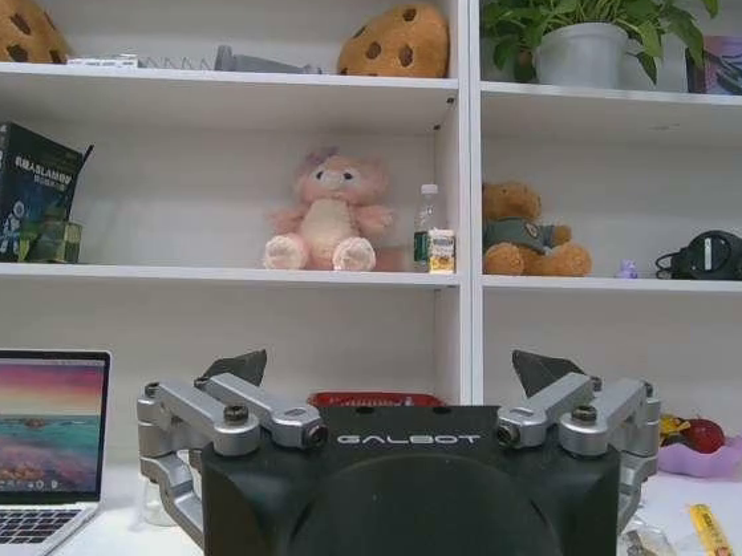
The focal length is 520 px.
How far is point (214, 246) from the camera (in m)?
1.086
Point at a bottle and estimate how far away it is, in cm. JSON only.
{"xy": [429, 216], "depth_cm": 97.5}
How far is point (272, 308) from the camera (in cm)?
107.5
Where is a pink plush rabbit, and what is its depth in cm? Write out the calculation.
Position in the image: (323, 234)
Endpoints: (296, 207), (385, 230)
Size in the image = sqrt((385 - 296)^2 + (230 - 207)^2) = 92 px
True size ≈ 18.1 cm
Distance from the camera = focal length * true size / size in the image = 520 * 18.1 / 92 = 102.3 cm
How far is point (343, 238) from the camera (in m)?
0.961
